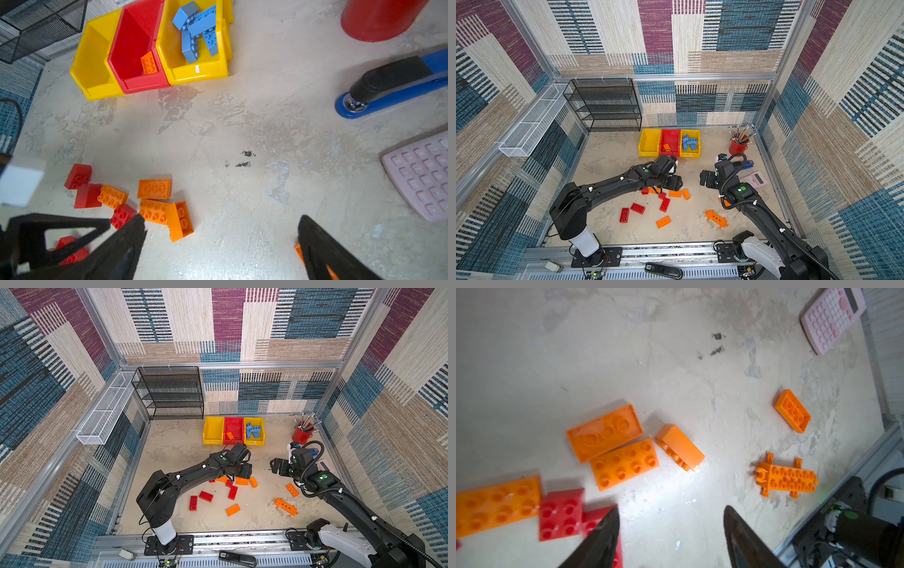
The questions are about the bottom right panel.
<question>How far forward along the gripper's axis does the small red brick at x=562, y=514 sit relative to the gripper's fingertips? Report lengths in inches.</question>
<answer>1.1 inches</answer>
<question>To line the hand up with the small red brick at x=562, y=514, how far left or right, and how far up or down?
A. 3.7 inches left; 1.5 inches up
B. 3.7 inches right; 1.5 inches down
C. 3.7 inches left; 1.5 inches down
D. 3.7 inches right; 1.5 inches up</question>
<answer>C</answer>
